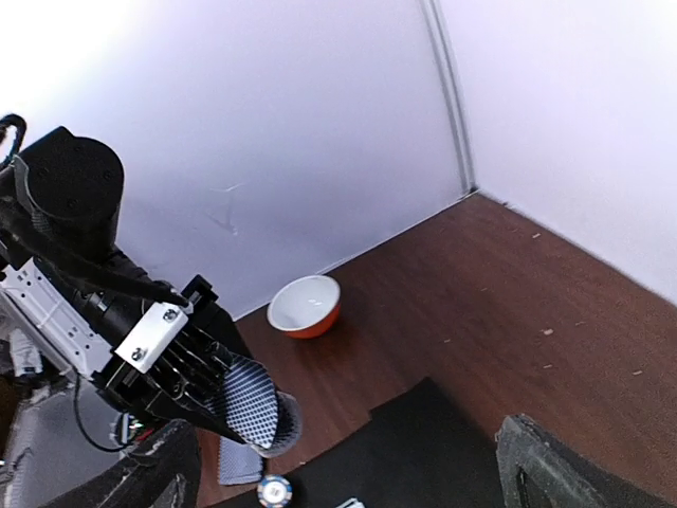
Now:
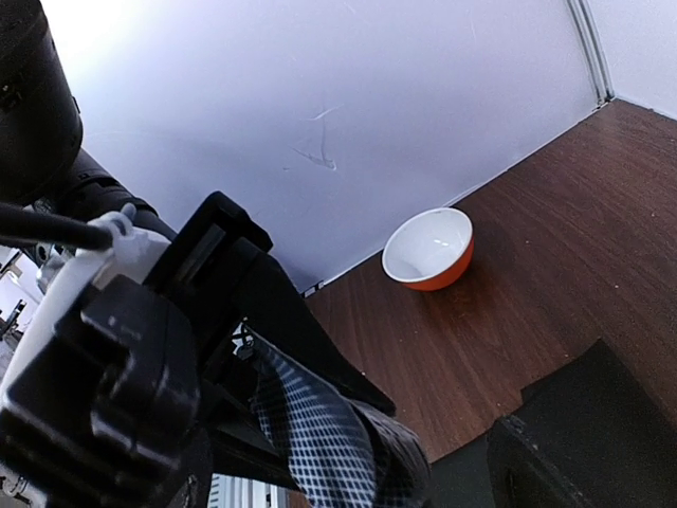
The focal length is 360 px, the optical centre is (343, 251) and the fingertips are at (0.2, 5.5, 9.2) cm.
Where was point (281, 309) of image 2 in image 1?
[230, 336]
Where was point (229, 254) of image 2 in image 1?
[205, 309]
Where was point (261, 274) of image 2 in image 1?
[221, 319]
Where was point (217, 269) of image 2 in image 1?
[198, 314]
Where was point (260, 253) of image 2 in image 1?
[220, 309]
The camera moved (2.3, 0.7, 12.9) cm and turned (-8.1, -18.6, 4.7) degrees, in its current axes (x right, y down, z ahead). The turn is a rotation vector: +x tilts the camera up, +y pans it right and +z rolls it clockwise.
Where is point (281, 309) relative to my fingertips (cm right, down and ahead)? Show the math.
In image 1: (230, 336)
Lens distortion: too large to triangulate
Depth by eye ≈ 11.4 cm
Right of the camera = (x - centre x) * depth / focal length = (281 - 343) * 11.4 / 360 = -2.0 cm
Down from the camera = (y - centre y) * depth / focal length = (309 - 251) * 11.4 / 360 = 1.8 cm
Offset = (right, down, depth) - fingertips = (-2.0, 1.8, 11.4) - (0.2, 5.5, 9.2) = (-2.2, -3.7, 2.2) cm
Between the fingers? no
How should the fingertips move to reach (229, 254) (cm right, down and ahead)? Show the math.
In image 1: (205, 309)
Lens distortion: too large to triangulate
Depth by eye ≈ 11.4 cm
Right of the camera = (x - centre x) * depth / focal length = (229 - 343) * 11.4 / 360 = -3.6 cm
Down from the camera = (y - centre y) * depth / focal length = (254 - 251) * 11.4 / 360 = 0.1 cm
Offset = (right, down, depth) - fingertips = (-3.6, 0.1, 11.4) - (0.2, 5.5, 9.2) = (-3.8, -5.4, 2.2) cm
Between the fingers? no
